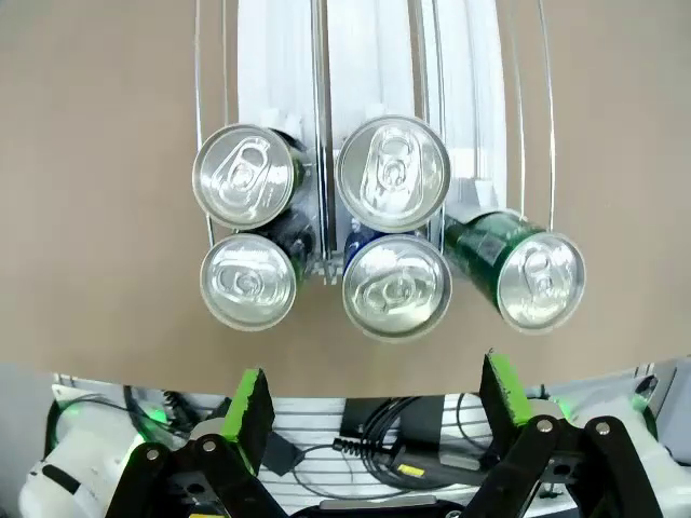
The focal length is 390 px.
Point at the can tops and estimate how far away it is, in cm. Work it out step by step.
Pixel: (396, 287)
Opposite edges: (342, 291), (451, 282)
Span in the image = √((451 − 342)² + (291 − 282)²) = 109 px
Actual span ≈ 5.1 cm
Distance from the camera = focal length × actual span ÷ span in the image = 390 × 5.1 ÷ 109 = 18.2 cm
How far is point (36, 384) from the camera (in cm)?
57.8
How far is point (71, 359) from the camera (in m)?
0.360
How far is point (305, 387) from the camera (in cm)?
35.7
